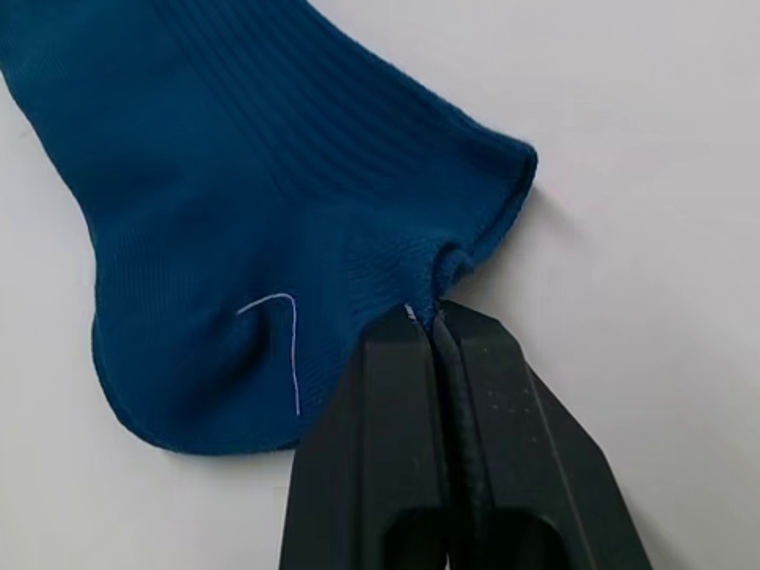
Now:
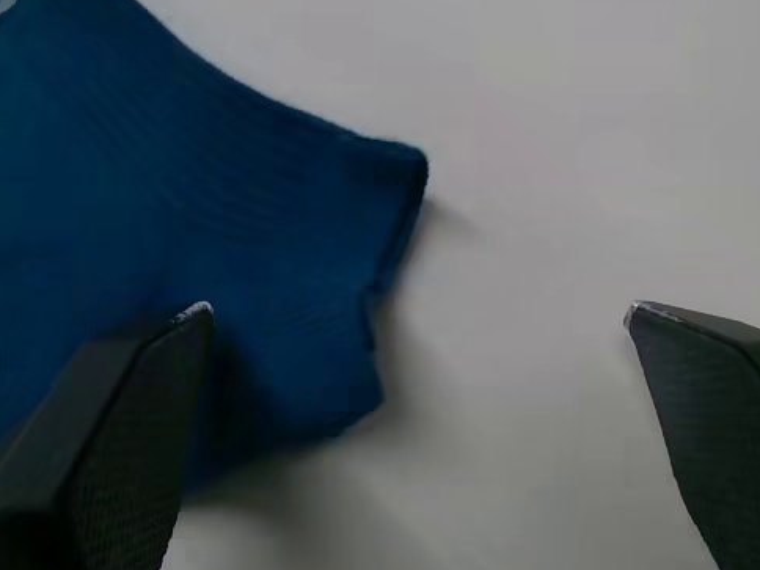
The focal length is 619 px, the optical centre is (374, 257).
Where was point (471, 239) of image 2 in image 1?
[576, 238]
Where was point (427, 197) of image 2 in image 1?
[535, 191]
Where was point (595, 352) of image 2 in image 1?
[688, 373]
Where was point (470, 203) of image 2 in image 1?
[578, 199]
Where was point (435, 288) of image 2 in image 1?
[534, 285]
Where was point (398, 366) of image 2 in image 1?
hidden
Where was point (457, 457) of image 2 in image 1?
hidden
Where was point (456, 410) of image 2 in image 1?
hidden
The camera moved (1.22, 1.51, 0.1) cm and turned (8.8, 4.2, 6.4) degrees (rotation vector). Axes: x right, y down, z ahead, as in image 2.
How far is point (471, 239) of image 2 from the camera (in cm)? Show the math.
In image 1: (576, 238)
Lens distortion: small
Without the rotation = (576, 238) rotated by (-8.8, -4.2, -6.4) degrees = (530, 313)
Shift in y = 313 - 239 = 74 px
Pixels from centre = 313 - 257 = 56 px
Depth = (focal length × move down - pixels from centre × move ahead) / shift = (619 × 1.51 - 56 × 0.1) / 74 = (934.69 - 5.6) / 74 = 929.09 / 74 = 12.6 cm
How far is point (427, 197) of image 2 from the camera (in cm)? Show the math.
In image 1: (535, 191)
Lens distortion: small
Without the rotation = (535, 191) rotated by (-8.8, -4.2, -6.4) degrees = (484, 272)
Shift in y = 272 - 197 = 75 px
Pixels from centre = 272 - 257 = 15 px
Depth = (focal length × move down - pixels from centre × move ahead) / shift = (619 × 1.51 - 15 × 0.1) / 75 = (934.69 - 1.5) / 75 = 933.19 / 75 = 12.4 cm
